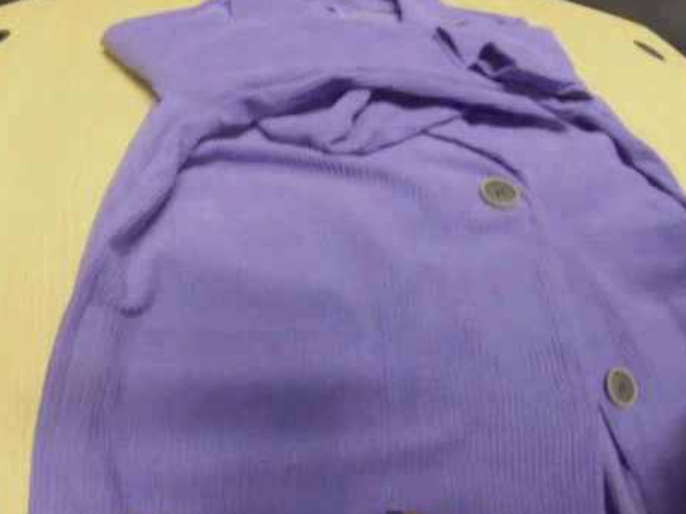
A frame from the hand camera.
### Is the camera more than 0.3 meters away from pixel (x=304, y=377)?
no

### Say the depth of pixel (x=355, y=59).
roughly 0.332 meters

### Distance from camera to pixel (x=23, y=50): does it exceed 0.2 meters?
yes

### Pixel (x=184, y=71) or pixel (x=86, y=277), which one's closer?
pixel (x=86, y=277)

